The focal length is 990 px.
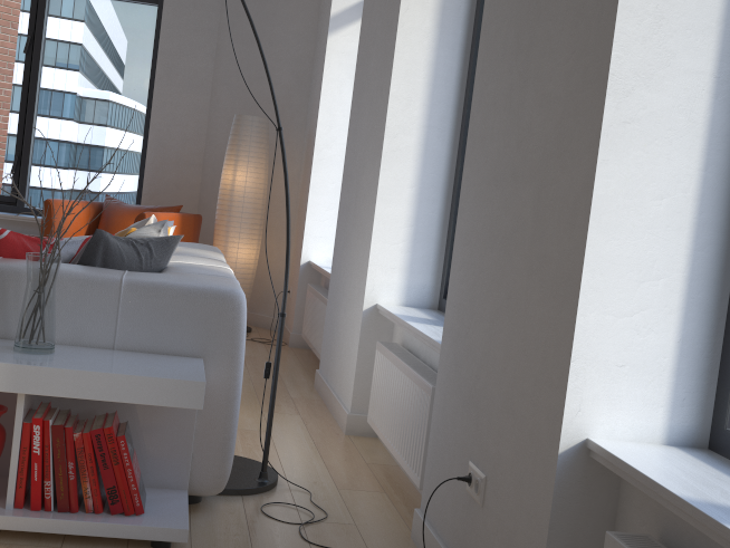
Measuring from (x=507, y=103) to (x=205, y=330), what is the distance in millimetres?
1159

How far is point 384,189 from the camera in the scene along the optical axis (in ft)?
14.4

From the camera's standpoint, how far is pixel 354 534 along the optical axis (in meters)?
3.17

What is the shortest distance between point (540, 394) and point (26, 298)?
1.48m

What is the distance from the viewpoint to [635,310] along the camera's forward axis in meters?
2.19

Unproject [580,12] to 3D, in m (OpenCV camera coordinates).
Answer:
(0.50, -0.61, 2.31)

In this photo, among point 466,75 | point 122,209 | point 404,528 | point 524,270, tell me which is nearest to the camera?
point 524,270

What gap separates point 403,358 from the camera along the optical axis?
388 cm

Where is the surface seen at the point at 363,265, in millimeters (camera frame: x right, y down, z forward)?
(-9, -41, 4535)

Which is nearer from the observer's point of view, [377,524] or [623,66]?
[623,66]

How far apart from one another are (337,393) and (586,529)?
8.79 feet

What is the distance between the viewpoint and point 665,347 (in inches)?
86.9

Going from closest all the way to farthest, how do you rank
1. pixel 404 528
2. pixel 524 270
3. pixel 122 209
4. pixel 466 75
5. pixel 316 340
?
pixel 524 270, pixel 404 528, pixel 466 75, pixel 316 340, pixel 122 209

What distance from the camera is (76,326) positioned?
302 cm

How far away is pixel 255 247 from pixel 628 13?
16.8 feet

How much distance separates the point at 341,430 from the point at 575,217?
2529mm

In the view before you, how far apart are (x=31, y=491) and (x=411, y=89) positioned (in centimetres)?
245

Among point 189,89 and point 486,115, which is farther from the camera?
point 189,89

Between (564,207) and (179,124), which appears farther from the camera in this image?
(179,124)

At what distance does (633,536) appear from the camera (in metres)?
2.02

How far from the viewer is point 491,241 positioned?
2772mm

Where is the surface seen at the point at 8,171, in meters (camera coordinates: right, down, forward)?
(-2.95, -0.85, 7.99)

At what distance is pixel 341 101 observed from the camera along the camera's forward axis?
21.7 ft
